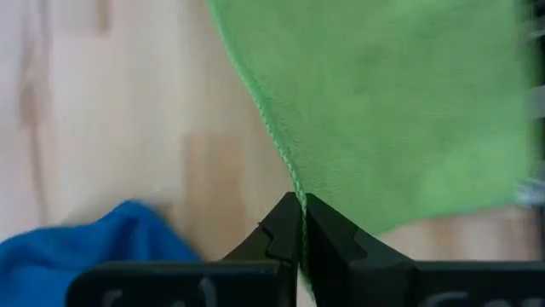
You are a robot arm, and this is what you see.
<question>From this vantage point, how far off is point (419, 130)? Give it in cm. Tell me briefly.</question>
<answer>21.5 cm or so.</answer>
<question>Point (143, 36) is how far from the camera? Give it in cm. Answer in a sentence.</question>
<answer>It's 20.2 cm away.</answer>
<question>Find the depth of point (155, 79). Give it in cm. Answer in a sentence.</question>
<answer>Its depth is about 20.2 cm.</answer>
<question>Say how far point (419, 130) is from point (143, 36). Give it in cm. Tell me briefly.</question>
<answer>Just about 22.2 cm.</answer>
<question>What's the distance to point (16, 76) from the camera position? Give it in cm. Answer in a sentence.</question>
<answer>Its depth is about 19.4 cm.</answer>
